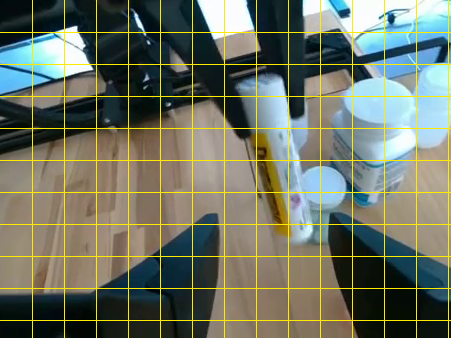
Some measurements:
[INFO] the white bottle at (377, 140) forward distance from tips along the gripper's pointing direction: 91 millimeters
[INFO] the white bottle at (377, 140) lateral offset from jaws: right 66 millimeters
